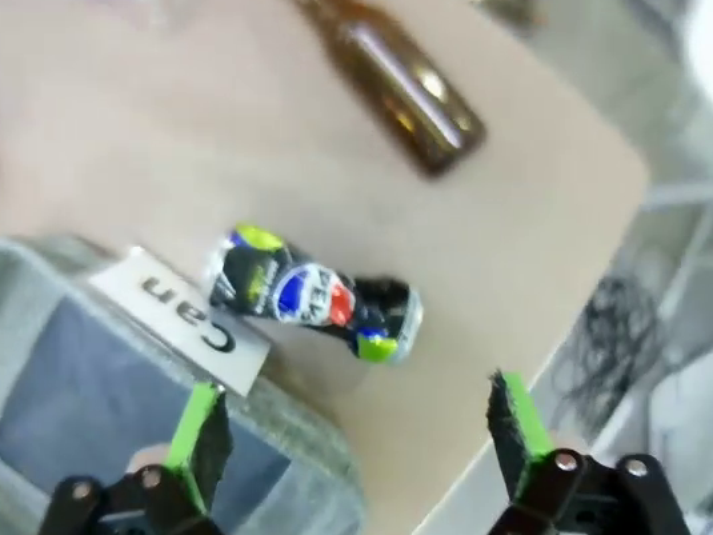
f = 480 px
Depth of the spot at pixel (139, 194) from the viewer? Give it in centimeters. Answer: Roughly 31.5 centimeters.
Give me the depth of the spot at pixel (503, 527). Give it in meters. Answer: That's 0.078 meters.
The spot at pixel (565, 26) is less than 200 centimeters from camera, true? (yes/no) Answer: yes
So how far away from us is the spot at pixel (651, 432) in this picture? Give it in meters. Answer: I'd say 1.280 meters.
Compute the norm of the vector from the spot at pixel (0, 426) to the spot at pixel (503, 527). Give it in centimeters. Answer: Around 38.3 centimeters.
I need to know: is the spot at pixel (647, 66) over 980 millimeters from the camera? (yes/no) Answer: yes
